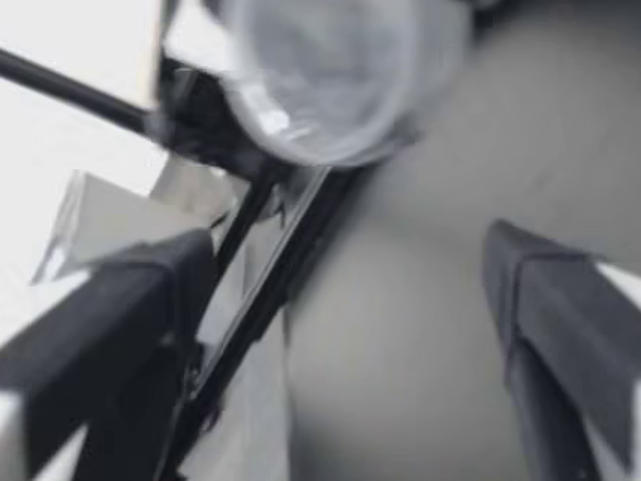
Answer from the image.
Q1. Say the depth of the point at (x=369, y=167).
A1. That's 0.695 m.

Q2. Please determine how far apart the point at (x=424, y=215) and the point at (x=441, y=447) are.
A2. I get 0.166 m.

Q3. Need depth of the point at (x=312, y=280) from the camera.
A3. Looks like 0.707 m.

